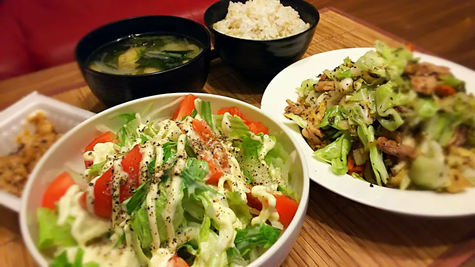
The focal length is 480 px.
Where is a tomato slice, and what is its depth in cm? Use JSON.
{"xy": [107, 185], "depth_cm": 28.3}
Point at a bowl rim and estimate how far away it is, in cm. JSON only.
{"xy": [145, 75], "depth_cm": 40.1}
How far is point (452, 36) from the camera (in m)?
0.229
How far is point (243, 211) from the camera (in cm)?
32.1
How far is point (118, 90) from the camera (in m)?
0.413
